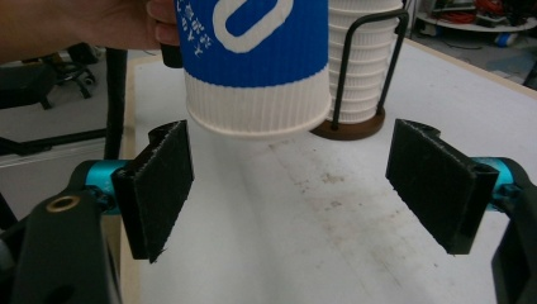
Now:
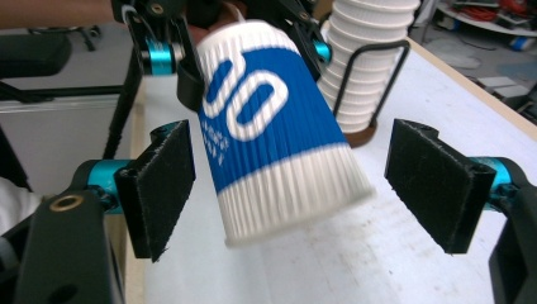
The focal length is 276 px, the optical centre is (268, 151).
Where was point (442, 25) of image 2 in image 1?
[425, 33]
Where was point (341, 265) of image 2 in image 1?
[374, 264]
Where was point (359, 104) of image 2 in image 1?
[362, 88]
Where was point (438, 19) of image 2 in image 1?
[420, 28]
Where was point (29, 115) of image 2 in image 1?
[28, 167]
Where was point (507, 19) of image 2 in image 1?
[486, 19]
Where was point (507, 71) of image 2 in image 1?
[497, 66]
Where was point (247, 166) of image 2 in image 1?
moved
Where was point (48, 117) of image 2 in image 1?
[47, 165]
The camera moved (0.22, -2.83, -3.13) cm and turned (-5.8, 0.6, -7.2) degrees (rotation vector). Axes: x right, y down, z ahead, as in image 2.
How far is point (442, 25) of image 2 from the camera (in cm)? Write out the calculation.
In image 1: (425, 33)
Lens distortion: small
Without the rotation = (425, 33) rotated by (5.8, -0.6, 7.2) degrees = (444, 21)
Disparity in y = 21 - 25 = -4 px, too small to triangulate
Depth ≈ 258.4 cm
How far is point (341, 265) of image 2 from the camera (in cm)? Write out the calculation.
In image 1: (374, 264)
Lens distortion: small
Without the rotation = (374, 264) rotated by (5.8, -0.6, 7.2) degrees = (354, 244)
Disparity in y = 244 - 265 = -21 px
Pixels from centre = 244 - 151 = 93 px
Depth = (focal length × move down - pixels from centre × move ahead) / disparity = (276 × (-2.83) - 93 × (-3.13)) / (-21) = (-781.08 - (-291.09)) / (-21) = -489.99 / (-21) = 23.3 cm
